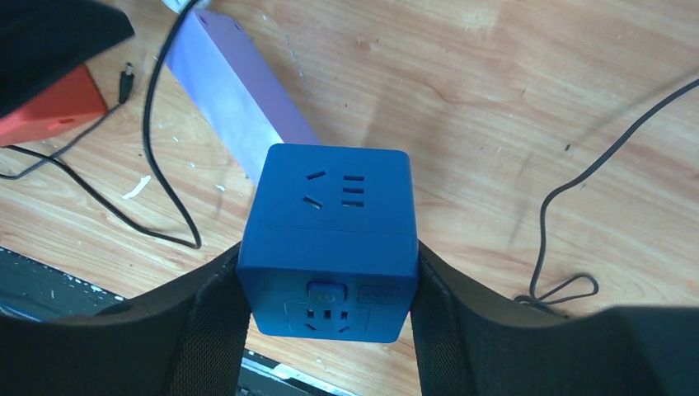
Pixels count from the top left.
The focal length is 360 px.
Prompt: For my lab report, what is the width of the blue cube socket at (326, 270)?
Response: 5.7cm

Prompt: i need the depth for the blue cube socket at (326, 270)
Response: 10.9cm

